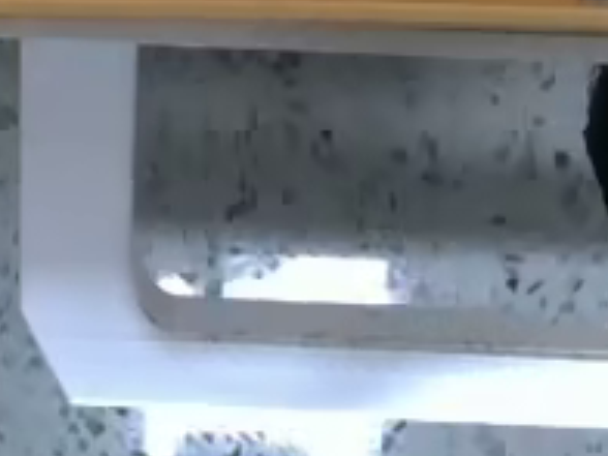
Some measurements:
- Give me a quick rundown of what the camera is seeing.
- A white frame with a cut corner surrounds a grey, dark-speckled area with a rounded inner corner, and there's a bright glare patch near its bottom. A yellow-orange strip runs along the top edge, and a black shape pokes in from the right. More speckled surface shows outside the frame at the left and bottom.
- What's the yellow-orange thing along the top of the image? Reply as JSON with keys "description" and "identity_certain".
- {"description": "long yellow-orange strip or edge, possibly wood", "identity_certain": false}
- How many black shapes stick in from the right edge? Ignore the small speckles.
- Just one
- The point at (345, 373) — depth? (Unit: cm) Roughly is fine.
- about 15 centimetres
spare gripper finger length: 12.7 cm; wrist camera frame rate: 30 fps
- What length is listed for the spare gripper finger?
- 12.7 cm
